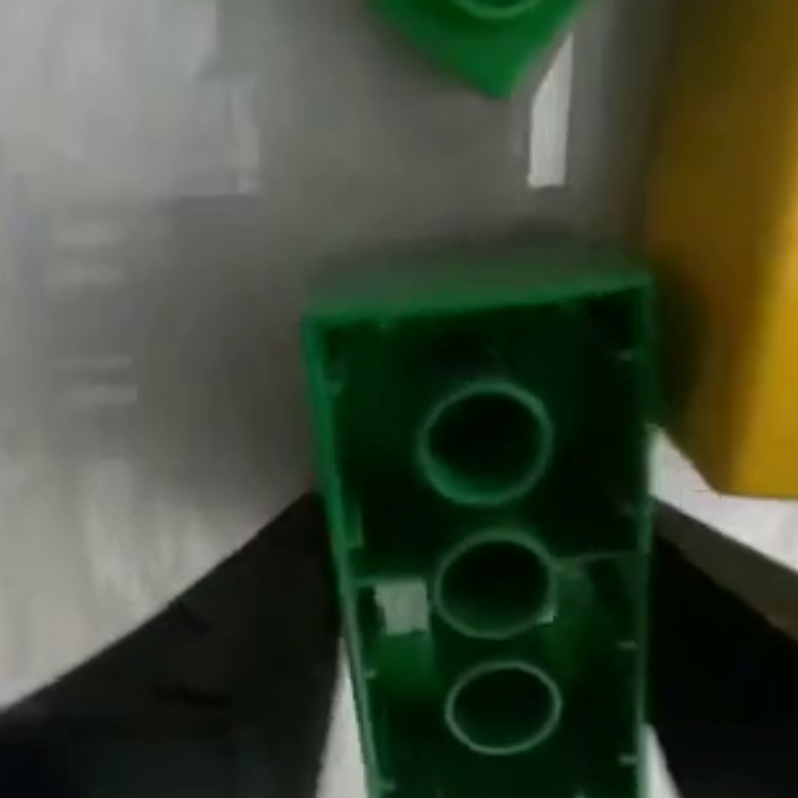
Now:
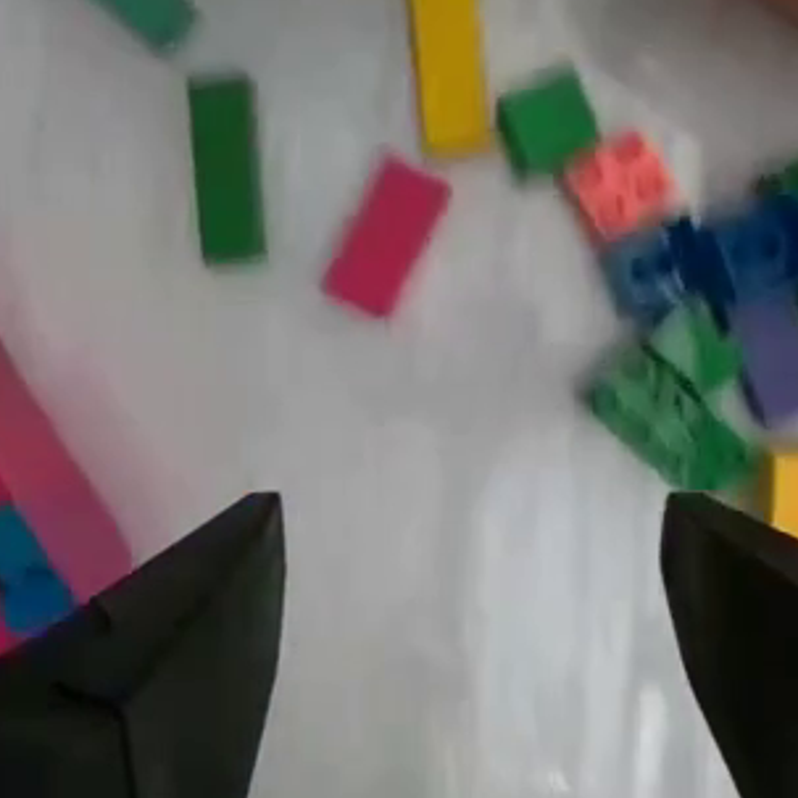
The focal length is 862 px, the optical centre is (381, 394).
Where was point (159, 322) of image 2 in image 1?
out of view
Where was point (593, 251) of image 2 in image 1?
out of view
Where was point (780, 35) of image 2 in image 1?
out of view
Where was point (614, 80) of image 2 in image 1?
out of view
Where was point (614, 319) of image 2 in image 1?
out of view
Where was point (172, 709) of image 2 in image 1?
on the gripper
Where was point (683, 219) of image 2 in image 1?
out of view
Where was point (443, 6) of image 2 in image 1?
out of view
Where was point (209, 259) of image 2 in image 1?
out of view
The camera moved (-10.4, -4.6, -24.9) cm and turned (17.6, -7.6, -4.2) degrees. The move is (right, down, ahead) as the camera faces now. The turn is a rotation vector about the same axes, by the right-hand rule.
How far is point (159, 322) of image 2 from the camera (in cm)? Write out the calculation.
In image 1: out of view, so can't triangulate
Depth by eye ≈ 36.0 cm
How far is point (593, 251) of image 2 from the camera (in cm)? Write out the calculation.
In image 1: out of view, so can't triangulate
Depth by eye ≈ 34.0 cm
